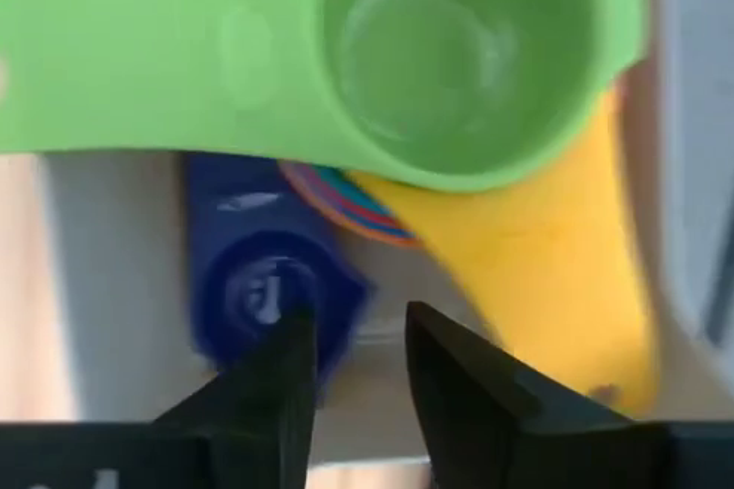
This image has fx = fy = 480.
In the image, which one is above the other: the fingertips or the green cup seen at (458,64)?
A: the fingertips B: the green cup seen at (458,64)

B

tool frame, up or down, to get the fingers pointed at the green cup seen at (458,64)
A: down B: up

B

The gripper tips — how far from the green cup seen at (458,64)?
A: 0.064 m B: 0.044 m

A

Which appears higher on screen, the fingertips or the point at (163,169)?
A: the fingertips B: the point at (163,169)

B

